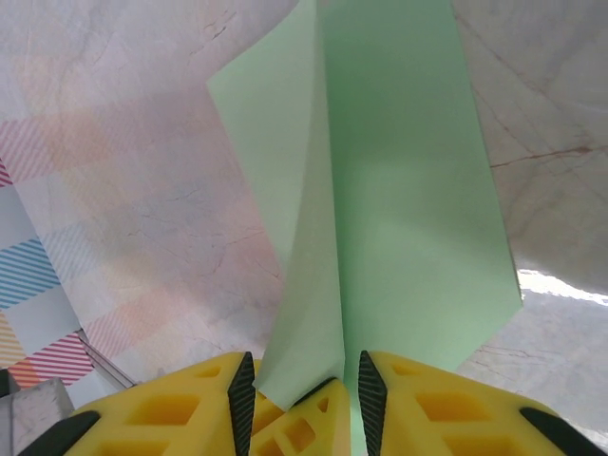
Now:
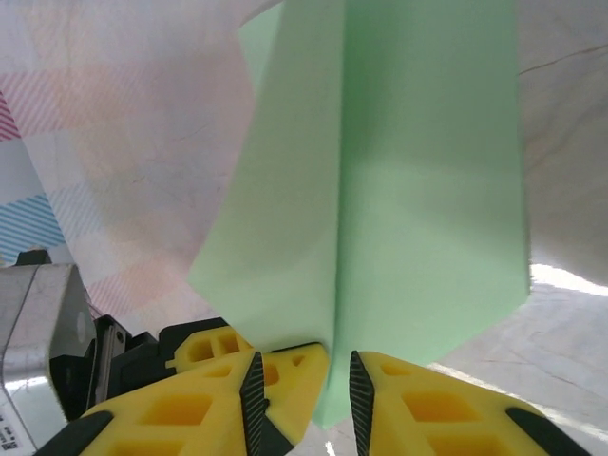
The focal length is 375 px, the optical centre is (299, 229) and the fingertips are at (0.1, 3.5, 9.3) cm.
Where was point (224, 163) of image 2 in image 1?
[217, 225]
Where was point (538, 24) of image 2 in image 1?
[490, 131]
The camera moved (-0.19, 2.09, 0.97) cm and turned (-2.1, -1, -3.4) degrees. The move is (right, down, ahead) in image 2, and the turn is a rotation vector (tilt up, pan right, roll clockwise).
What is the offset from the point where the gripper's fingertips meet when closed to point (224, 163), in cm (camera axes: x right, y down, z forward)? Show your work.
Match in image 1: (217, 225)
Lens distortion: small
Without the rotation = (217, 225) rotated by (2.1, 1, 3.4) degrees = (225, 207)
Parallax in y = 207 - 163 = 44 px
Pixels from centre = 207 - 229 = -22 px
Depth = (focal length · move down - pixels from centre · move ahead) / parallax = (375 · 2.09 - (-22) · 0.97) / 44 = (783.75 - (-21.34)) / 44 = 805.09 / 44 = 18.3 cm
Right of the camera = (x - centre x) · depth / focal length = (224 - 299) · 18.3 / 375 = -3.7 cm
Down from the camera = (y - centre y) · depth / focal length = (163 - 229) · 18.3 / 375 = -3.2 cm
Offset = (right, down, depth) - fingertips = (-3.7, -3.2, 18.3) - (0.1, 3.5, 9.3) = (-3.8, -6.7, 9.0) cm
Between the fingers? no
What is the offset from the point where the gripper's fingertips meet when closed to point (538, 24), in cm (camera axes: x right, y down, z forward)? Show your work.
Match in image 1: (490, 131)
Lens distortion: small
Without the rotation = (490, 131) rotated by (2.1, 1, 3.4) degrees = (506, 127)
Parallax in y = 127 - 24 = 103 px
Pixels from centre = 127 - 229 = -102 px
Depth = (focal length · move down - pixels from centre · move ahead) / parallax = (375 · 2.09 - (-102) · 0.97) / 103 = (783.75 - (-98.94)) / 103 = 882.69 / 103 = 8.6 cm
Right of the camera = (x - centre x) · depth / focal length = (538 - 299) · 8.6 / 375 = 5.5 cm
Down from the camera = (y - centre y) · depth / focal length = (24 - 229) · 8.6 / 375 = -4.7 cm
Offset = (right, down, depth) - fingertips = (5.5, -4.7, 8.6) - (0.1, 3.5, 9.3) = (5.4, -8.2, -0.7) cm
Between the fingers? no
